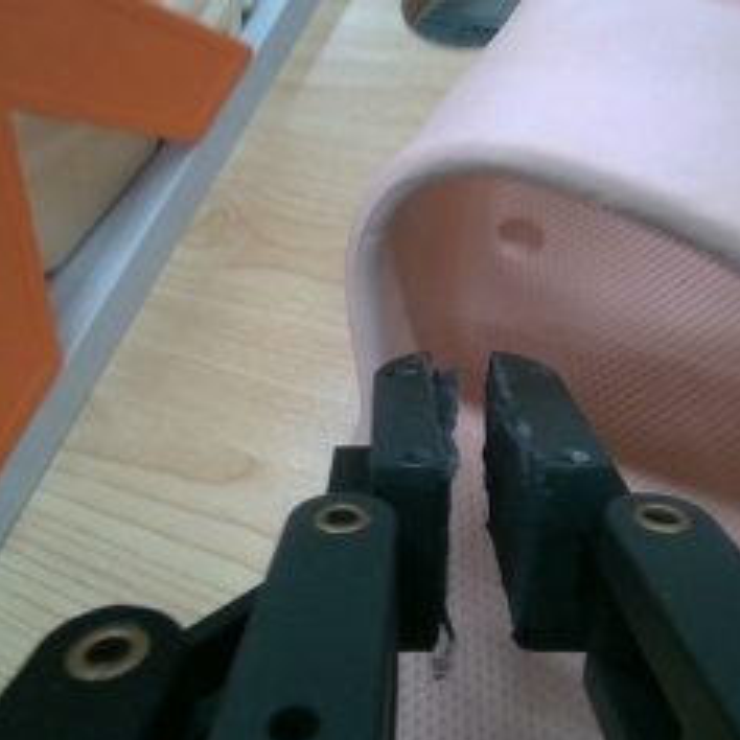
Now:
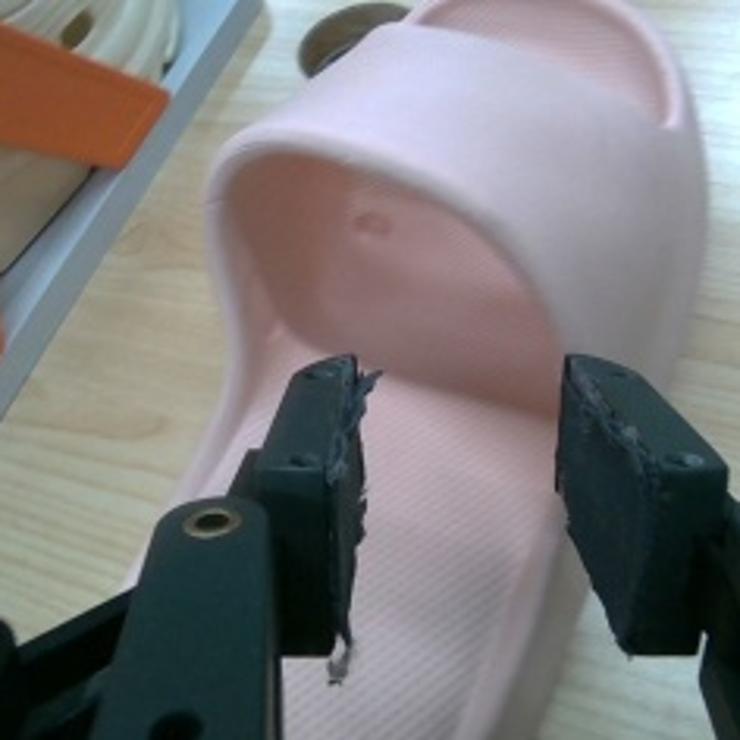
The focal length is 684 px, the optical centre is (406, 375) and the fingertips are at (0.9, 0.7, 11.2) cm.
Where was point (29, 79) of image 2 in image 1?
[91, 35]
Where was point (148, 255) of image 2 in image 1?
[228, 250]
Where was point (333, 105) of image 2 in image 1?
[543, 107]
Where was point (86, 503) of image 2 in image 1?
[163, 560]
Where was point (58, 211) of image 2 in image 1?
[120, 193]
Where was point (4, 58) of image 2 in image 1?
[62, 8]
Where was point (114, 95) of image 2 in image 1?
[189, 52]
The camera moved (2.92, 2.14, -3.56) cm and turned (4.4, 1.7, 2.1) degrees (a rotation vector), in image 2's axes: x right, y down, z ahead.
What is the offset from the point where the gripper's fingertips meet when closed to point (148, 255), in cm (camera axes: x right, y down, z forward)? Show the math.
Same point in image 1: (228, 250)
Lens distortion: small
With the camera's turn undone = (228, 250) rotated by (-4.4, -1.7, -2.1) degrees = (205, 310)
Shift in x = 205 − 148 = 57 px
Pixels from centre = 205 − 406 = -201 px
Depth = (focal length × move right − pixels from centre × move ahead) ÷ shift = (684 × 2.92 − (-201) × (-3.56)) ÷ 57 = (1997.28 − 715.56) ÷ 57 = 1281.72 ÷ 57 = 22.5 cm
Right of the camera = (x − centre x) × depth ÷ focal length = (148 − 406) × 22.5 ÷ 684 = -8.5 cm
Down from the camera = (y − centre y) × depth ÷ focal length = (255 − 375) × 22.5 ÷ 684 = -3.9 cm
From the fingertips = (right, down, depth) − fingertips = (-8.5, -3.9, 22.5) − (0.9, 0.7, 11.2) = (-9.4, -4.6, 11.3) cm
Would the fingertips close on that exact spot? no
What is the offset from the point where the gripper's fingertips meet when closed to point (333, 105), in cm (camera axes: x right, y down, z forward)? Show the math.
Same point in image 1: (543, 107)
Lens distortion: small
With the camera's turn undone = (543, 107) rotated by (-4.4, -1.7, -2.1) degrees = (510, 163)
Shift in x = 510 − 333 = 177 px
Pixels from centre = 510 − 406 = 104 px
Depth = (focal length × move right − pixels from centre × move ahead) ÷ shift = (684 × 2.92 − 104 × (-3.56)) ÷ 177 = (1997.28 − (-370.24)) ÷ 177 = 2367.52 ÷ 177 = 13.4 cm
Right of the camera = (x − centre x) × depth ÷ focal length = (333 − 406) × 13.4 ÷ 684 = -1.4 cm
Down from the camera = (y − centre y) × depth ÷ focal length = (105 − 375) × 13.4 ÷ 684 = -5.3 cm
From the fingertips = (right, down, depth) − fingertips = (-1.4, -5.3, 13.4) − (0.9, 0.7, 11.2) = (-2.3, -6.0, 2.2) cm
Would the fingertips close on that exact spot? no
